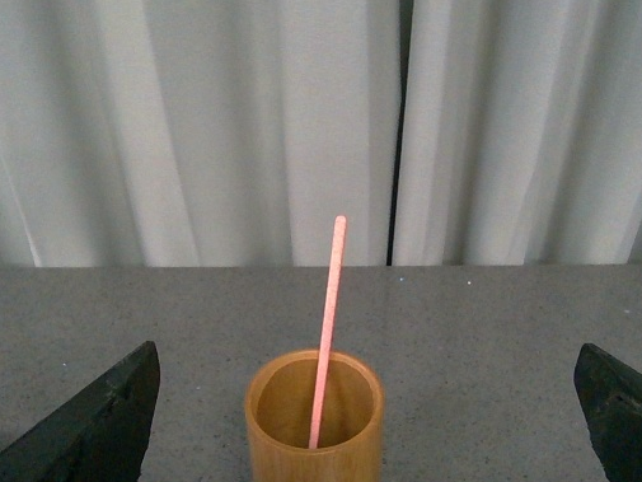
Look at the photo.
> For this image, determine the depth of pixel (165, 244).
0.664 m
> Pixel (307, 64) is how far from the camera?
0.536 m
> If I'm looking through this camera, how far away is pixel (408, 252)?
0.663 m
